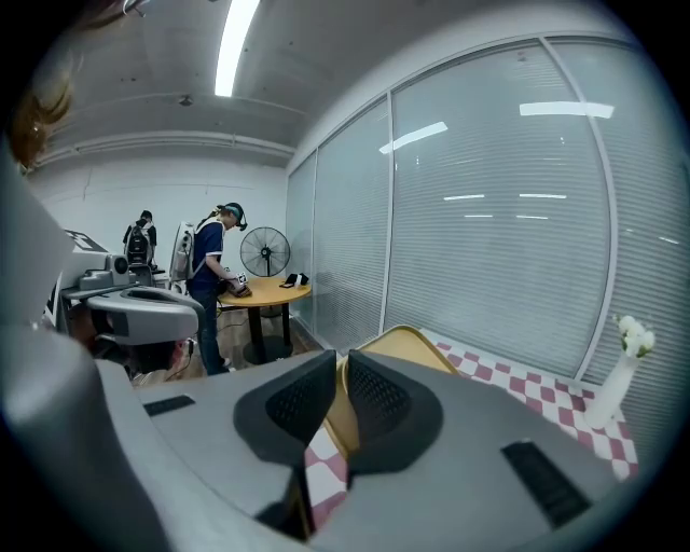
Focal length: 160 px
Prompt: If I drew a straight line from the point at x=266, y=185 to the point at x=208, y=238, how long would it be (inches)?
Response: 79.8

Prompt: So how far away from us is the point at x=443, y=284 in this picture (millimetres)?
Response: 733

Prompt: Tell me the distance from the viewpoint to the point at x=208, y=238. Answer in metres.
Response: 0.982

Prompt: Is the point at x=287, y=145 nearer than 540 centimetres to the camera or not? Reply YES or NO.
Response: YES

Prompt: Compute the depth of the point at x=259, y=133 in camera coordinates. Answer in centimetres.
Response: 207.7

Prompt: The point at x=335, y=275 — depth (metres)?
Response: 1.496

